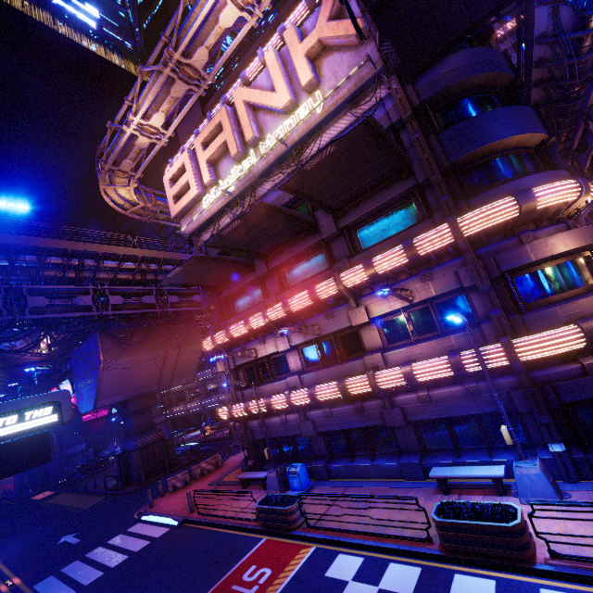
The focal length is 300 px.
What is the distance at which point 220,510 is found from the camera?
1470cm

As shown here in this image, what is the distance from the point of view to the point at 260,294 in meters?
19.0

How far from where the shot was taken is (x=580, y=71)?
12.6 m

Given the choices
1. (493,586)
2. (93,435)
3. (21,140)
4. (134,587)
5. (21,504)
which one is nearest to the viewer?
(493,586)

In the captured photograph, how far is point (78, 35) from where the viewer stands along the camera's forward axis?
6247 centimetres

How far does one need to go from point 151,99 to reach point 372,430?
74.7 feet

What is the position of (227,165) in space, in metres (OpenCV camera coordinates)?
(-4.22, -8.01, 18.11)

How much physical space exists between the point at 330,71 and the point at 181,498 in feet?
84.7

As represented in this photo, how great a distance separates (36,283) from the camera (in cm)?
2116

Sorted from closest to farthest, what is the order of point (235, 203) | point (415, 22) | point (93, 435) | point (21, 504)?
point (415, 22) → point (235, 203) → point (21, 504) → point (93, 435)

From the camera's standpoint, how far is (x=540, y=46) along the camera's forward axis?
11.8 m

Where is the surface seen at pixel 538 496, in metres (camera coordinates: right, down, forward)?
(7.34, 6.05, 8.98)

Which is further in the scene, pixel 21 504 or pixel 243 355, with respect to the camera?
pixel 21 504

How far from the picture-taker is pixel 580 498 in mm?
8727

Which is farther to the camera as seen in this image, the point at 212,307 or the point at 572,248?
the point at 212,307

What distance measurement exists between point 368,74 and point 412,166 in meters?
4.40

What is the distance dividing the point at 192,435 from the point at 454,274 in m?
47.8

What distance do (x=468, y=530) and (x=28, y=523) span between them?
35282mm

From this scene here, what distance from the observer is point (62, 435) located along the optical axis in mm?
44875

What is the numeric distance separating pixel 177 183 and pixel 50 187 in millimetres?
74997

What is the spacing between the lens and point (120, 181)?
24375mm

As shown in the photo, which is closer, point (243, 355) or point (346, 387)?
point (346, 387)

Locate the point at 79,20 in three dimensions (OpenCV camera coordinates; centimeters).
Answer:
(-4800, -6089, 6550)
